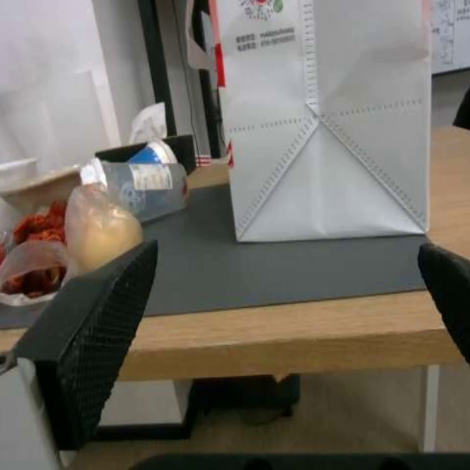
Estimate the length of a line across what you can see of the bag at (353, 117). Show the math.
Actual size ≈ 18.3 cm
Edges: (223, 121), (430, 116)
Apparent size = √((430 - 223)² + (121 - 116)²) = 207 px
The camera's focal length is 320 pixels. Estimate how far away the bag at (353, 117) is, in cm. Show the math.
Distance = focal length × actual size / apparent size = 320 × 18.3 / 207 = 28.3 cm
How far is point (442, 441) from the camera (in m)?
0.944
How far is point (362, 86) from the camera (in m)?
0.268
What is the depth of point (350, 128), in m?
0.280
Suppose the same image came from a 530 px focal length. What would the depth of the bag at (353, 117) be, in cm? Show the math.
Distance = focal length × actual size / apparent size = 530 × 18.3 / 207 = 46.9 cm
